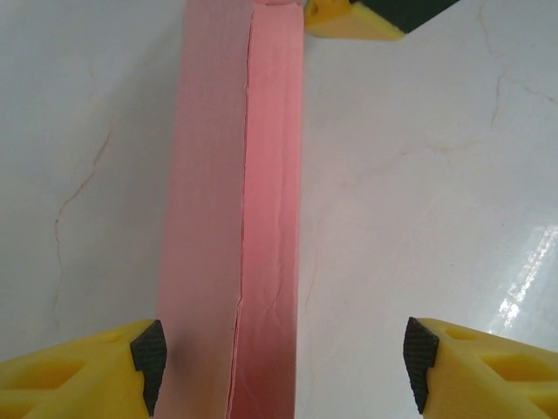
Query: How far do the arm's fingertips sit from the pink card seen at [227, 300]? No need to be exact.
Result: The pink card seen at [227, 300] is 2 centimetres away.
